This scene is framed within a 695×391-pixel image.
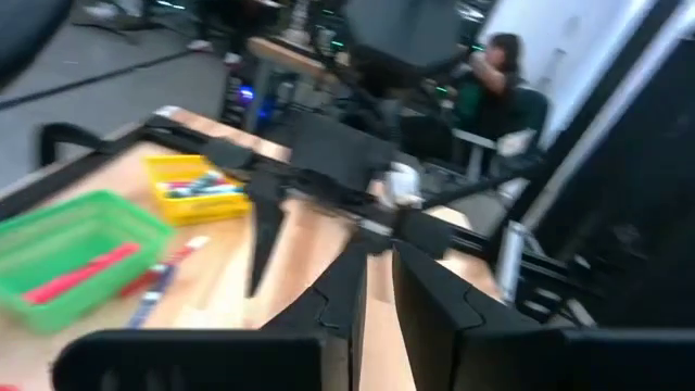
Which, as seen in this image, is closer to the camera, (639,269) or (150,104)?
(639,269)

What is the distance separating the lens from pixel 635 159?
235.8cm

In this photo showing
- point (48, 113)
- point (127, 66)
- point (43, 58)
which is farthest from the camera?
point (127, 66)

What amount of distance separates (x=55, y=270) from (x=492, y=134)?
2.200 meters

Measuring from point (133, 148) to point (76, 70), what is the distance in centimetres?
282.5

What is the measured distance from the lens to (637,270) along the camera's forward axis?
0.697 metres

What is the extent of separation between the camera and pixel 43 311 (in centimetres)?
29.9

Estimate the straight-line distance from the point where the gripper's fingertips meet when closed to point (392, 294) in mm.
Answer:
461

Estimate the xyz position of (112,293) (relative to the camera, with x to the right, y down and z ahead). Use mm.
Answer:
(-257, 103, 377)

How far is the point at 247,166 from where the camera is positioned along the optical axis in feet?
0.847

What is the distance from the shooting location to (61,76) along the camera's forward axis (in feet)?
8.190

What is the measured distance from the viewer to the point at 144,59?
330.9cm

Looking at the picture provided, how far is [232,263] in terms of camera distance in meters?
0.482

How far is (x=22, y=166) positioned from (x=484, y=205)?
2890mm

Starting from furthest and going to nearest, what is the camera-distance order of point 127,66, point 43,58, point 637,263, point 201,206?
point 127,66 > point 43,58 > point 637,263 > point 201,206

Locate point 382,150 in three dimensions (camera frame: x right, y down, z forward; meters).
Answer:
(0.020, -0.029, 0.215)

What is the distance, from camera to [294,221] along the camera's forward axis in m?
0.617

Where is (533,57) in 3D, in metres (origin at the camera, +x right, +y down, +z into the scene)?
(2.118, -1.631, 4.013)

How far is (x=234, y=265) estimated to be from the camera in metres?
0.481

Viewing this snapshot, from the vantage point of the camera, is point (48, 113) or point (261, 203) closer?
point (261, 203)

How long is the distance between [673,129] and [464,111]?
51.45 inches

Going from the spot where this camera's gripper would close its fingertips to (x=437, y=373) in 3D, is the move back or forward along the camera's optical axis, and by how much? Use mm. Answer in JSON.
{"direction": "back", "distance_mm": 39}

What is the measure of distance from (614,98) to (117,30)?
4398 millimetres

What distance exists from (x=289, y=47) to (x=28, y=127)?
4.953 feet

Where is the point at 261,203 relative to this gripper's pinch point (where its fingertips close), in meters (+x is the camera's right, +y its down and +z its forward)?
(-0.071, -0.016, 0.133)

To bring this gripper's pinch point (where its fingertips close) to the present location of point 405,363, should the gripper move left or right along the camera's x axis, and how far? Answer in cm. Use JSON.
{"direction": "right", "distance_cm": 6.2}
